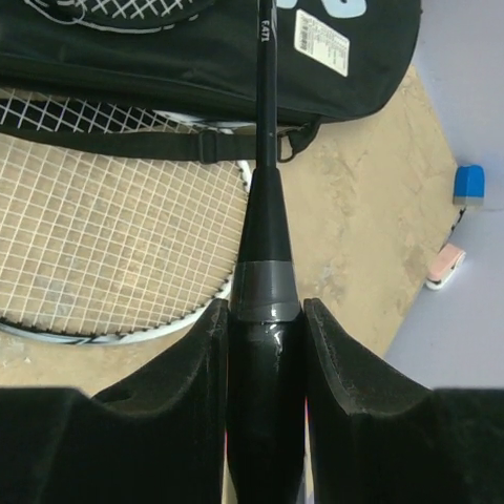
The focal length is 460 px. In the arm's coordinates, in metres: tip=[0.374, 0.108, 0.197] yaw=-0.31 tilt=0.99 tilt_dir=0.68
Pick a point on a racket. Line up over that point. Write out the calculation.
Racket: pixel (67, 244)
Where the gripper would land: (82, 255)
Offset right in the picture ≈ -0.009 m
Offset up in the picture ≈ 0.008 m
Picture right, in the arm's axes = (cos(yaw), sin(yaw)) = (cos(-0.31), sin(-0.31)) = (0.952, -0.305)
Picture up, in the arm's axes = (-sin(yaw), cos(yaw)) = (0.305, 0.952)
Move = offset right × picture right + offset up × picture up = -0.009 × (0.952, -0.305) + 0.008 × (0.305, 0.952) = (-0.006, 0.010) m
Target = tip + move = (0.374, 0.108) + (-0.006, 0.010) = (0.368, 0.118) m
Length of the move = √((-0.006)² + 0.010²) = 0.012 m
Lined up before moving (within 0.02 m)? 0.012 < 0.02, so yes
